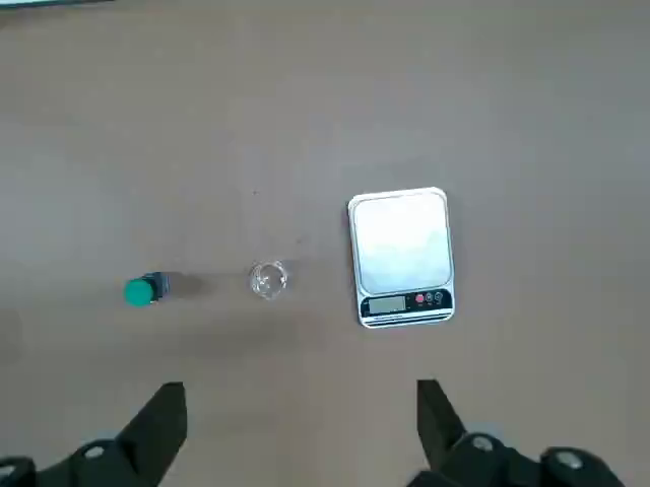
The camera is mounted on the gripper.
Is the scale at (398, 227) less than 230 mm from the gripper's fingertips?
no

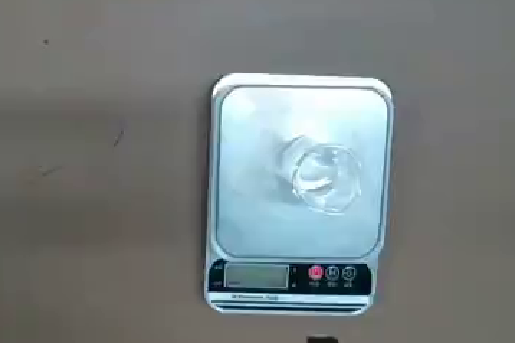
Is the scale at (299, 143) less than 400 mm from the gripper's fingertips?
yes

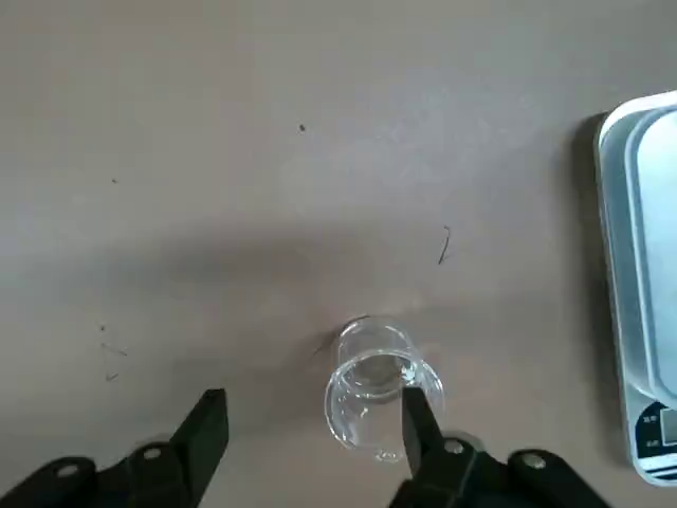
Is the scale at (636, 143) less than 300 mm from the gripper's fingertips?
yes

